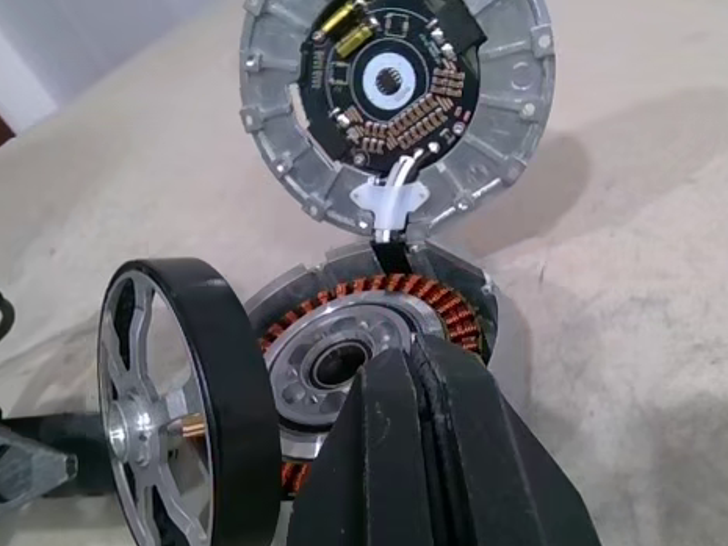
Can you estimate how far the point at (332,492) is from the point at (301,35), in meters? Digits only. 0.142
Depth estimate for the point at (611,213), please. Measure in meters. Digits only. 0.200
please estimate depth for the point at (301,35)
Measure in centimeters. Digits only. 17.5
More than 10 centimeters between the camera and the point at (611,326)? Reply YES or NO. YES
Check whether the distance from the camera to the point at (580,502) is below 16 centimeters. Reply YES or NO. YES
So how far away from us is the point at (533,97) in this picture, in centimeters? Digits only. 16.2
